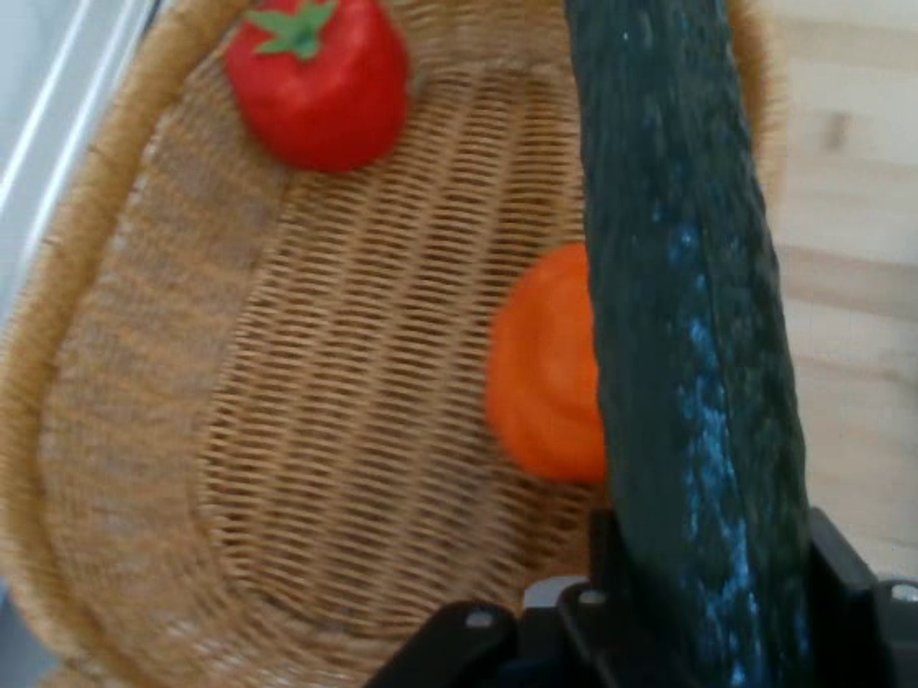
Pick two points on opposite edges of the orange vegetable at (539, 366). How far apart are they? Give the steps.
Actual span ≈ 7.2 cm
Endpoints: (531, 269), (549, 480)
Span in pixels = √((549 − 531)² + (480 − 269)²) = 212 px
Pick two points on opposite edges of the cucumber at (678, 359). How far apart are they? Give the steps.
Actual span ≈ 2.9 cm
Endpoints: (601, 369), (786, 346)
Span in pixels = √((786 − 601)² + (369 − 346)²) = 186 px
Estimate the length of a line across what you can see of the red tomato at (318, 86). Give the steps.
Actual span ≈ 7.5 cm
Endpoints: (231, 86), (407, 86)
Span in pixels = 407 − 231 = 176 px
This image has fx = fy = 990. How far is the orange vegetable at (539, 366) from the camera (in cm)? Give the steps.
Distance = focal length × actual span / span in pixels = 990 × 7.2 / 212 = 33.6 cm
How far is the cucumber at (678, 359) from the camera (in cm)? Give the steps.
Distance = focal length × actual span / span in pixels = 990 × 2.9 / 186 = 15.4 cm
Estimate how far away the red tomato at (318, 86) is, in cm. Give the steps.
Distance = focal length × actual span / span in pixels = 990 × 7.5 / 176 = 42.2 cm
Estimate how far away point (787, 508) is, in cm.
14.8
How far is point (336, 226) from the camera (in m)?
0.444
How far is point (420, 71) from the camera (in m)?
0.468
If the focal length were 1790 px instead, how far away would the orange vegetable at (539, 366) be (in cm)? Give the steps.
Distance = focal length × actual span / span in pixels = 1790 × 7.2 / 212 = 60.8 cm
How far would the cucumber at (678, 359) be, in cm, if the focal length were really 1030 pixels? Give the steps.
Distance = focal length × actual span / span in pixels = 1030 × 2.9 / 186 = 16.1 cm
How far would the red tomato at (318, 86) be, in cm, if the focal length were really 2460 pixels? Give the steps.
Distance = focal length × actual span / span in pixels = 2460 × 7.5 / 176 = 104.8 cm
